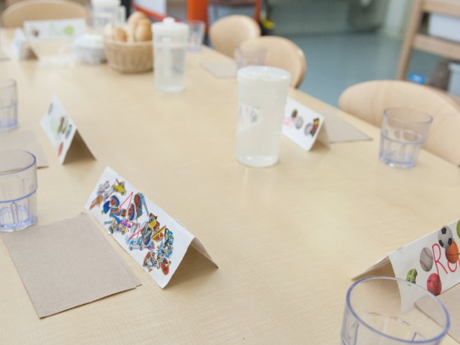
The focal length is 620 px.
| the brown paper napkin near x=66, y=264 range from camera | 69 cm |
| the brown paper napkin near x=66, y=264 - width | 11 cm |
